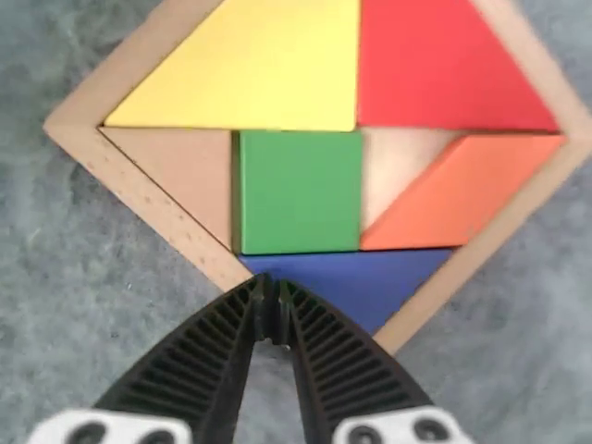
[request] Of point (x=430, y=302) and point (x=216, y=23), which one is farther from the camera?
[reply] point (x=430, y=302)
[request] Which of point (x=122, y=118) or point (x=143, y=374) is the shorter distance from the camera?
[reply] point (x=143, y=374)
[request] How far is point (x=430, y=302) located from point (x=216, y=23)? A rough figure will do.
[reply] approx. 0.11 m
[request] Out of point (x=224, y=402) and point (x=438, y=355), which one is the farther away?
[reply] point (x=438, y=355)
[request] What depth does the camera see point (x=212, y=183) at? A rough figure will do.
[reply] approx. 0.12 m
[request] Could you work out the distance between point (x=143, y=374) and point (x=212, y=183)? A rough figure will do.
[reply] approx. 0.05 m
